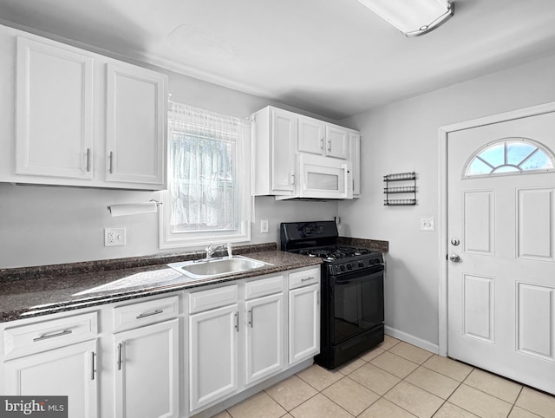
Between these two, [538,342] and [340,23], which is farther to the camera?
[538,342]

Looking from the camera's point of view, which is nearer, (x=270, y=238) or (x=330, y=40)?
(x=330, y=40)

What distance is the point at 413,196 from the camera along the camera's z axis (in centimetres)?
281

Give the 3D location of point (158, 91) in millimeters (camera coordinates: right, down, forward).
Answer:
(-781, -770, 1888)

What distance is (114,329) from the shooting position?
144cm

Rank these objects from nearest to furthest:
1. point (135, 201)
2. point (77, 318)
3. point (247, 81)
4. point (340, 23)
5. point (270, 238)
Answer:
point (77, 318)
point (340, 23)
point (135, 201)
point (247, 81)
point (270, 238)

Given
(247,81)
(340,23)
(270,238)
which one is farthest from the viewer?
(270,238)

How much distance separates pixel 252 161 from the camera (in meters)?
2.69

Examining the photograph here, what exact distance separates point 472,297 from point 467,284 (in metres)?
0.11

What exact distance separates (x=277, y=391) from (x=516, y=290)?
6.48 ft

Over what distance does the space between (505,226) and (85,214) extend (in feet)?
10.1

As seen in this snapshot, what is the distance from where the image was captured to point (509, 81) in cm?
224

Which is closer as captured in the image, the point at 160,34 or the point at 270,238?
the point at 160,34

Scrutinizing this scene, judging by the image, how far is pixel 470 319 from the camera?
245 centimetres

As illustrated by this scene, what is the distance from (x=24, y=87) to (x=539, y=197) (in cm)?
330

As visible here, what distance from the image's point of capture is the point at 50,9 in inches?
61.7

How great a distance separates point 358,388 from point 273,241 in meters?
1.43

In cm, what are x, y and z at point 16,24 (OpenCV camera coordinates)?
(-153, -108, 169)

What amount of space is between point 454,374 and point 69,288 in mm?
2812

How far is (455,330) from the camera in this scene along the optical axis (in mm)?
2543

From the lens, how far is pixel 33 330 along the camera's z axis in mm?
1241

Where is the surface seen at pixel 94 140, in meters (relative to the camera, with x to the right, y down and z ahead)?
(-1.05, -0.39, 1.66)

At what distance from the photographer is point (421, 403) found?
6.50 ft
